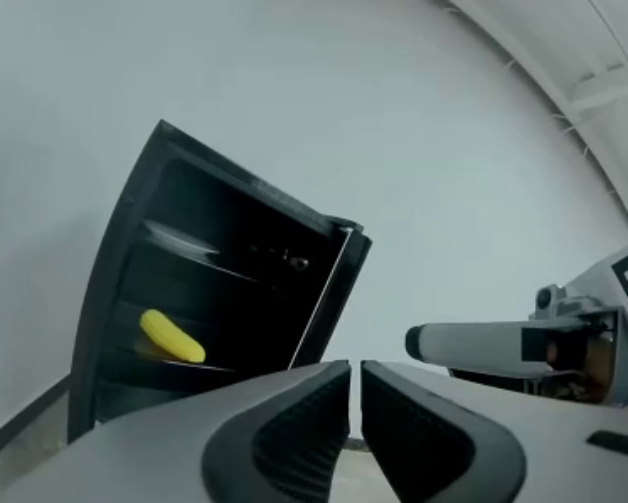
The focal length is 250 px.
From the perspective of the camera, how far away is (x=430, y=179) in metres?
1.18

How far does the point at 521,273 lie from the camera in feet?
4.40

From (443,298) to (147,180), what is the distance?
1.36 meters

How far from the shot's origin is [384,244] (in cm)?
117.5

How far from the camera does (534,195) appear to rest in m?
1.32

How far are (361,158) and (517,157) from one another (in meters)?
1.14

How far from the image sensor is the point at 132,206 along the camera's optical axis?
0.31 metres

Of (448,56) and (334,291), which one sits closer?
(334,291)

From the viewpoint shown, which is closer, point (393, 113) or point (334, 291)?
point (334, 291)

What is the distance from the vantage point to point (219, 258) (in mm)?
577

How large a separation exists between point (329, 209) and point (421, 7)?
1.46 meters

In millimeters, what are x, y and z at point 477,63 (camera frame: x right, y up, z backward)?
(1018, 1230, -1177)

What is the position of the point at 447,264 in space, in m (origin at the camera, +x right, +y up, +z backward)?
(0.705, -0.080, -1.239)

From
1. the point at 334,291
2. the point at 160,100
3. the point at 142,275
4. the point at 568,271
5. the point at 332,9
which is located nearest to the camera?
the point at 334,291

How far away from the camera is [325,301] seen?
486 mm

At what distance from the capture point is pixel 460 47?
115.0 centimetres

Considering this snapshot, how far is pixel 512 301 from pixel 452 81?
1459 millimetres

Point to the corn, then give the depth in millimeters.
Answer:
(170, 335), 495 millimeters
